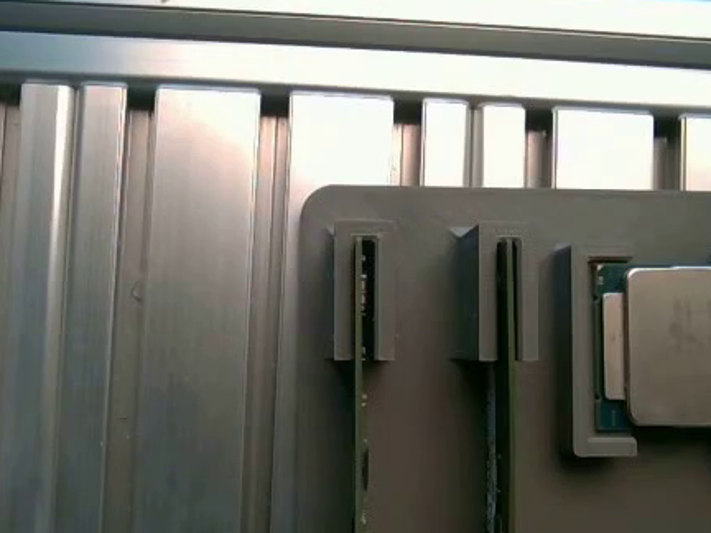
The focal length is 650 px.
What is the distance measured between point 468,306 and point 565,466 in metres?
0.06

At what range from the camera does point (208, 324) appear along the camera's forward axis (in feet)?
0.62

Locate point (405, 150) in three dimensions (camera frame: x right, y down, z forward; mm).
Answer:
(15, -35, 201)

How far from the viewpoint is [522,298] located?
16.2 cm

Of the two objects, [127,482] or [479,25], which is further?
[479,25]

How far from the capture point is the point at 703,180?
7.95 inches

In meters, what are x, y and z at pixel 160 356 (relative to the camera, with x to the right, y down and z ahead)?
(-0.057, 0.026, 0.187)

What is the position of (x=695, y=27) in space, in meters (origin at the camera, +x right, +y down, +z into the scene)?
(0.106, -0.074, 0.209)

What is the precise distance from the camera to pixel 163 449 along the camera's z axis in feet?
0.60

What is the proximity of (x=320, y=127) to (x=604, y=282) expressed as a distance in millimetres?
93

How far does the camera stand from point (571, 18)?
0.21 meters

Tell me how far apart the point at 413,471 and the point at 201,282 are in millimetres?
82

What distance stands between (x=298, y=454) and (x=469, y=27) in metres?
0.14

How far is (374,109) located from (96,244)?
0.303 ft

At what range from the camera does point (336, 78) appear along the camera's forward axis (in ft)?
0.66

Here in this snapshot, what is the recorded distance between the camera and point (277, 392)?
0.613ft

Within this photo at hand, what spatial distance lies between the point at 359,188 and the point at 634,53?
0.10 meters

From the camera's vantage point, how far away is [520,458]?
180mm

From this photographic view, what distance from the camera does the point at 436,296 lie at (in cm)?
18.5

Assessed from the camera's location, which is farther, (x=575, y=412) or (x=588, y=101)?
(x=588, y=101)

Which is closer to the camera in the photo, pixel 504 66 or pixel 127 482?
pixel 127 482
